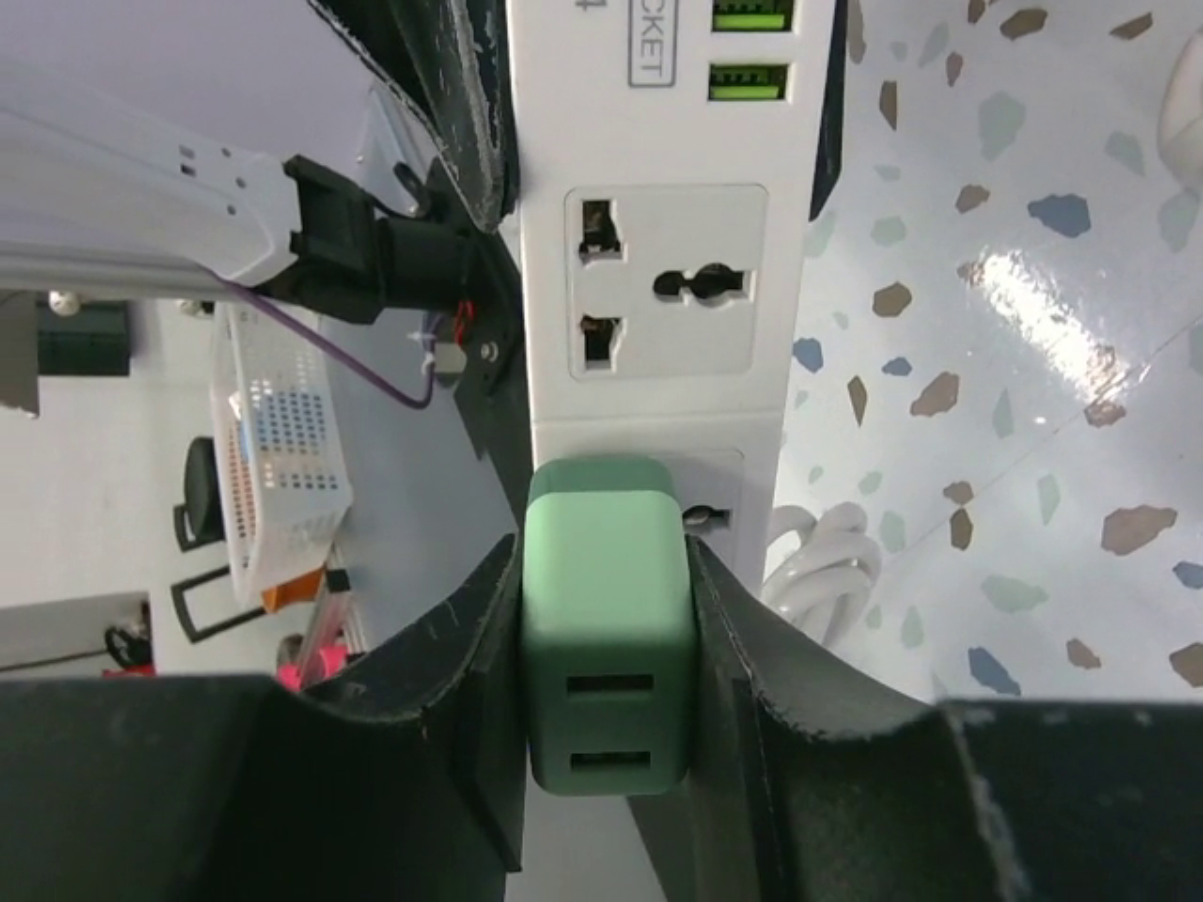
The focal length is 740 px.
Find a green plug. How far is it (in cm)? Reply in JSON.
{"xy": [602, 658], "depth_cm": 10.3}
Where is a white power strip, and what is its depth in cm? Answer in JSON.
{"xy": [658, 282], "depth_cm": 12.8}
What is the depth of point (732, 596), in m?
0.11
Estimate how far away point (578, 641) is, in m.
0.10
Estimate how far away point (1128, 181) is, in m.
0.20
